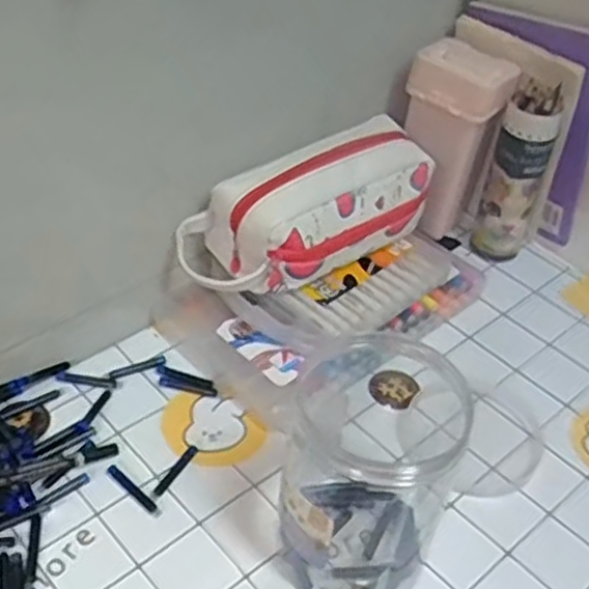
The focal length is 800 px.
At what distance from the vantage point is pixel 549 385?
2.229 ft

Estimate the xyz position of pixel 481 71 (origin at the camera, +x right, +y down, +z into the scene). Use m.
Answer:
(0.163, -0.195, 0.701)

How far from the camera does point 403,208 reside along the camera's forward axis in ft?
2.20

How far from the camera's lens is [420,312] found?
2.283ft

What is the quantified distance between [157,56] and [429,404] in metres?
0.33

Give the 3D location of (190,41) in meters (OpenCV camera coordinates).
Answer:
(-0.072, -0.174, 0.548)

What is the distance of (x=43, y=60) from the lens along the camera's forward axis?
0.50 m

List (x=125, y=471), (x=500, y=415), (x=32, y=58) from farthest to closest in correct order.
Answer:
1. (x=500, y=415)
2. (x=125, y=471)
3. (x=32, y=58)

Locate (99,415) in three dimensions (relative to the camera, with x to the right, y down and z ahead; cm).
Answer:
(-14.8, 9.1, 60.0)

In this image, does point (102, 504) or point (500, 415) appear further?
point (500, 415)

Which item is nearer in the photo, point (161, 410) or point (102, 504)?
point (102, 504)

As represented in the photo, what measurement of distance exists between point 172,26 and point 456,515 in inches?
15.29

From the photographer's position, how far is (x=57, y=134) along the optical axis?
54.7 centimetres

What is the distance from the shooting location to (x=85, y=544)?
520mm

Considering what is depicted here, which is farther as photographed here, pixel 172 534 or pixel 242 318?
pixel 242 318

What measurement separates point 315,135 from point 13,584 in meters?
0.43

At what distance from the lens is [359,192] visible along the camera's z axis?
2.093 feet

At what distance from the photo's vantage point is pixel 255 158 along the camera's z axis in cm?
65.9

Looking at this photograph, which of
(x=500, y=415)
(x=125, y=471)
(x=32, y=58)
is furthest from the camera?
(x=500, y=415)

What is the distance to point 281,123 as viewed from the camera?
67.0 centimetres

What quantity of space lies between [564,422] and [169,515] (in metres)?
0.32

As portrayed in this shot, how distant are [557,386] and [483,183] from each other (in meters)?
0.21

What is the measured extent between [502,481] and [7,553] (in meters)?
0.35
